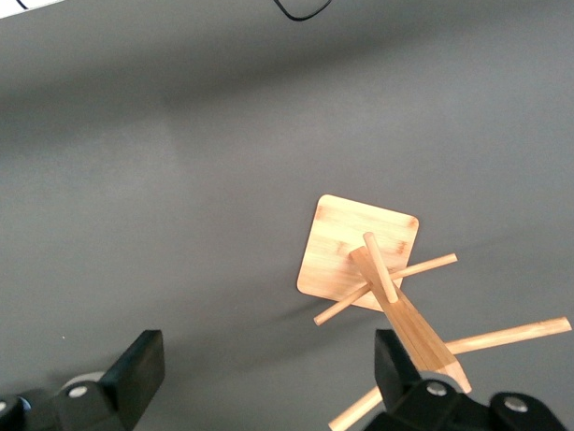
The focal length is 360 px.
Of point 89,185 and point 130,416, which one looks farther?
point 89,185

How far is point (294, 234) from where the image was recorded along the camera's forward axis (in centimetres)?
57.5

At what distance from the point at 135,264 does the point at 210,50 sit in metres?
0.35

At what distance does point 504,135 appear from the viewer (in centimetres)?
55.2

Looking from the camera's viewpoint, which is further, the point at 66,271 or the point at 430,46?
the point at 66,271

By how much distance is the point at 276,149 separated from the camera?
0.56 metres

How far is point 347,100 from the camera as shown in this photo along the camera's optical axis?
0.55 m

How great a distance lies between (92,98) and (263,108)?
26.4 centimetres

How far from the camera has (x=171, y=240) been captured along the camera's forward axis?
57.8 centimetres

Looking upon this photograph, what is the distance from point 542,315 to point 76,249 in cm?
76.9

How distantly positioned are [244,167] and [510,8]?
1.509ft

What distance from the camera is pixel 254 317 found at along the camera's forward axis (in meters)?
0.59

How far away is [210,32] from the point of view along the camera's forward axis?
53.7cm

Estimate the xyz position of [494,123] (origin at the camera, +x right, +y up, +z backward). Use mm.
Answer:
(317, 140, -550)

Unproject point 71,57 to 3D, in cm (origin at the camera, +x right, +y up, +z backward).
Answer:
(-32.8, 24.1, -54.4)

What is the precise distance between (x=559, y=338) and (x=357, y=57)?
22.14 inches

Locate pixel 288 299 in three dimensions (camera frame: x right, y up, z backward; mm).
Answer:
(2, -137, -589)

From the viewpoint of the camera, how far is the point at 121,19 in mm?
536

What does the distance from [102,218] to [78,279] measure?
11.1cm

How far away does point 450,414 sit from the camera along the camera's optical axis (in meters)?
0.10

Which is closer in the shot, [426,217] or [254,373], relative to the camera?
[426,217]
